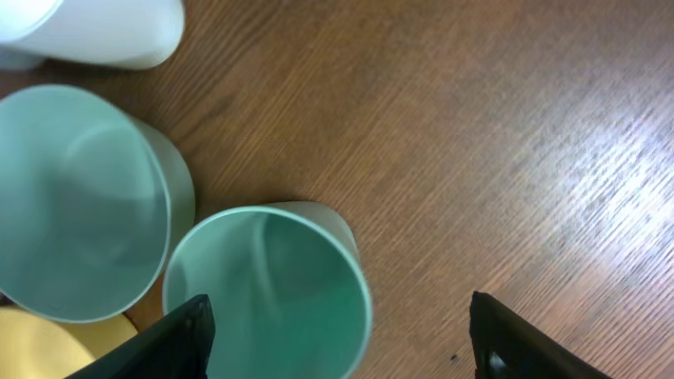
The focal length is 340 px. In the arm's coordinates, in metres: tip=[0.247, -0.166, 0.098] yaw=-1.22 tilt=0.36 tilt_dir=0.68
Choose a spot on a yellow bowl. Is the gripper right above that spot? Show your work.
Yellow bowl: at (47, 347)
Spot straight below the gripper: (356, 232)
Error right in the image ≈ -0.209 m
Error up in the image ≈ -0.089 m
Image right, in the arm's axes = (cos(yaw), sin(yaw)) = (cos(-1.22), sin(-1.22)) = (0.344, -0.939)
Image up, in the arm's axes = (-sin(yaw), cos(yaw)) = (0.939, 0.344)
Move = error right · image right + error up · image up = -0.209 · (0.344, -0.939) + (-0.089) · (0.939, 0.344) = (-0.155, 0.166) m
Target = tip + move = (0.247, -0.166) + (-0.155, 0.166) = (0.092, 0.000) m
Distance to move = √((-0.155)² + 0.166²) = 0.227 m
Lined up (within 0.02 m)? 0.227 ≥ 0.02, so no
